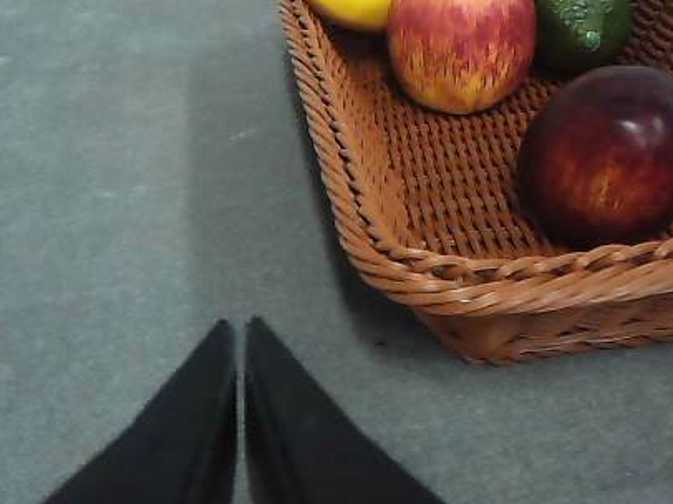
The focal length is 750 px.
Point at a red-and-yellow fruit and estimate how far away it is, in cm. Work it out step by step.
Location: (461, 33)
Edges: (388, 41), (536, 31)
Size in pixels = √((536 - 388)² + (41 - 31)²) = 148 px
Real size ≈ 6.7 cm
Distance from the camera = focal length · real size / size in pixels = 750 · 6.7 / 148 = 34.0 cm
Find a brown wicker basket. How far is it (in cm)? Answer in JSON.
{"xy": [411, 259], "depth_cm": 21.6}
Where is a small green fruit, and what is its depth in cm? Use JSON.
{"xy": [579, 5], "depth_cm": 36.3}
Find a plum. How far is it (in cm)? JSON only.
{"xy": [614, 155], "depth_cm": 25.7}
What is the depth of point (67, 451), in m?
0.253
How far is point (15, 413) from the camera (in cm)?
26.9
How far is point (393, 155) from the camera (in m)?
0.355
